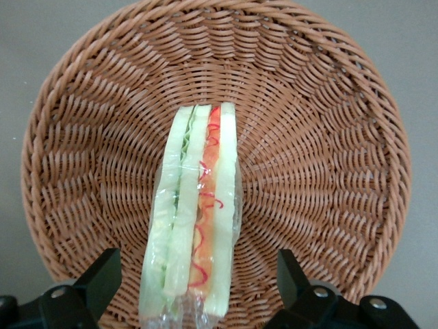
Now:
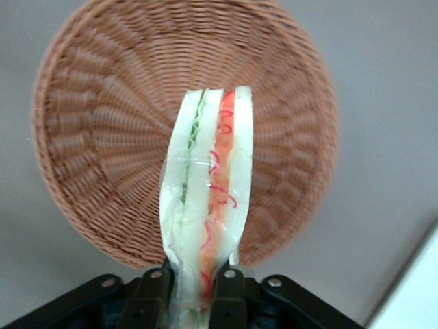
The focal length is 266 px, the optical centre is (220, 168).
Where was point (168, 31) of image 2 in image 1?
[223, 56]
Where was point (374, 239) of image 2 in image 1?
out of view
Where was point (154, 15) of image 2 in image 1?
[214, 35]
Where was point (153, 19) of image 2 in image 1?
[211, 39]
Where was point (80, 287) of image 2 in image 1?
on the gripper
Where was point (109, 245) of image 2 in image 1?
hidden
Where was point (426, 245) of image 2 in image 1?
out of view
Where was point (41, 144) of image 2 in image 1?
[31, 157]
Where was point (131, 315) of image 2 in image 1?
on the gripper
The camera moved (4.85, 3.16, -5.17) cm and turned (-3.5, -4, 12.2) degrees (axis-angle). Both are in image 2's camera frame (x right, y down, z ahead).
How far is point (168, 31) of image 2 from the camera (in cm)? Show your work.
Match in image 1: (223, 56)
Lens distortion: small
With the camera's turn undone = (223, 56) rotated by (3.5, 4, -12.2) degrees = (216, 36)
Parallax in x = 216 − 168 = 48 px
Pixels from centre = 216 − 220 = -4 px
Depth = (focal length × move right − pixels from centre × move ahead) ÷ parallax = (266 × 4.85 − (-4) × (-5.17)) ÷ 48 = (1290.1 − 20.68) ÷ 48 = 1269.42 ÷ 48 = 26.4 cm
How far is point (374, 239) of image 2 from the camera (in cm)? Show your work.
Match in image 1: out of view, so can't triangulate
Depth by eye ≈ 32.8 cm
